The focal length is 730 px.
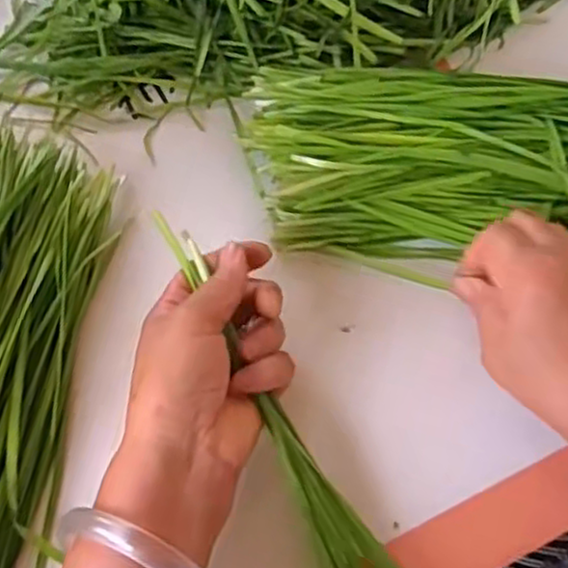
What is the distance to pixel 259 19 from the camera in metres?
0.498

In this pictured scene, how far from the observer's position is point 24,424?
36.4cm

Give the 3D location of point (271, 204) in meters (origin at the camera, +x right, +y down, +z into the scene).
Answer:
(-0.008, -0.049, 0.446)

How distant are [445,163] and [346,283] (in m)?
0.093

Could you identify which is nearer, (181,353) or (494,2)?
(181,353)

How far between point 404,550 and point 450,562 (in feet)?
0.078

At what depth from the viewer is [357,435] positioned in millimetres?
399

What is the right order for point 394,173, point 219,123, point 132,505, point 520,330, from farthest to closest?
point 219,123, point 394,173, point 520,330, point 132,505

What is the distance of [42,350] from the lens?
1.255 feet

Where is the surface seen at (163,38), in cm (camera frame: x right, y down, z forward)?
(-8.9, -18.2, 52.4)

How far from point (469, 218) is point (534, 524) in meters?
0.179

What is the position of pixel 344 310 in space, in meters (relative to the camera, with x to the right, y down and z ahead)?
(0.035, 0.015, 0.435)

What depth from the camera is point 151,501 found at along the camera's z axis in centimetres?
30.9

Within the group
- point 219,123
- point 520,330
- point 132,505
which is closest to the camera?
point 132,505

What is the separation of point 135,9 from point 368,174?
0.739 ft

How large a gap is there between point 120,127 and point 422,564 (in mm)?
333

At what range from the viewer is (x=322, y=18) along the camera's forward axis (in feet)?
1.643

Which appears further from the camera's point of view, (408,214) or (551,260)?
(408,214)

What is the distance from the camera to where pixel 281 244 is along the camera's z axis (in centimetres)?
44.5

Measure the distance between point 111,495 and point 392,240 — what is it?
23.8 centimetres

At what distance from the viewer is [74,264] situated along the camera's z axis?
0.412m

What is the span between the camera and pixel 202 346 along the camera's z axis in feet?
1.097

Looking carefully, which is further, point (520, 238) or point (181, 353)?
point (520, 238)
